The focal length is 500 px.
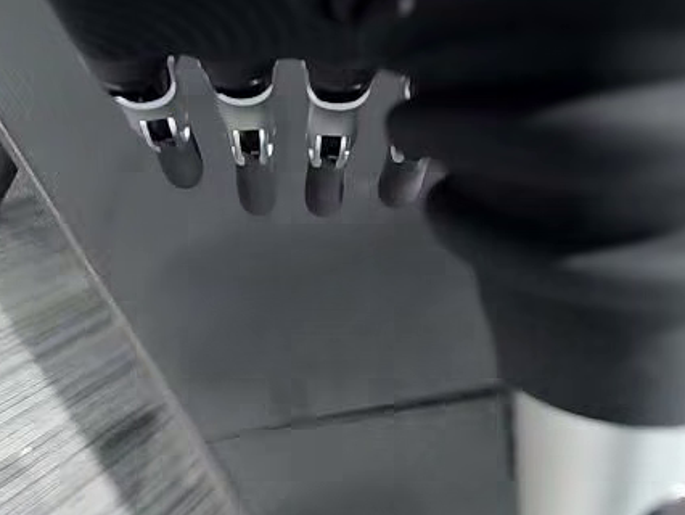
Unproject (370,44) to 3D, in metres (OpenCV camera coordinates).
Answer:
(0.003, -0.025, 0.062)

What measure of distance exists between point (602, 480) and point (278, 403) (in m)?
0.253

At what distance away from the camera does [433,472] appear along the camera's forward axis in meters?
0.266

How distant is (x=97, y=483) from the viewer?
55.4cm

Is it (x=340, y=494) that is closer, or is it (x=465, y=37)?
(x=465, y=37)

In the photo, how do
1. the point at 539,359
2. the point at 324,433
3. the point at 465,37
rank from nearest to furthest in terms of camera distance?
the point at 465,37
the point at 539,359
the point at 324,433

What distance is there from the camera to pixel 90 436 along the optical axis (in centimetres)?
56.3

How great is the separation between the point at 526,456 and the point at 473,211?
50 millimetres

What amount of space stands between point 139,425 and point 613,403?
0.639 metres

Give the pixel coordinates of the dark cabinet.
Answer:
(261,330)

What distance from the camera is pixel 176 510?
0.609 metres

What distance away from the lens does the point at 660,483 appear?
81 mm

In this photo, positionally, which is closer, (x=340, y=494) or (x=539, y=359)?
(x=539, y=359)

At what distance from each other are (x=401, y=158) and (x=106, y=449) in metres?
0.589

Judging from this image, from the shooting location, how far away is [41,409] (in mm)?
535

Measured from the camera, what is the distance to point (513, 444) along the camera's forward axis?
0.099m

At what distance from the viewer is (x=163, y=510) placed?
59.7 cm

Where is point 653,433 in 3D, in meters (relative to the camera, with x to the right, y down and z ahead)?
(0.045, 0.026, 0.077)
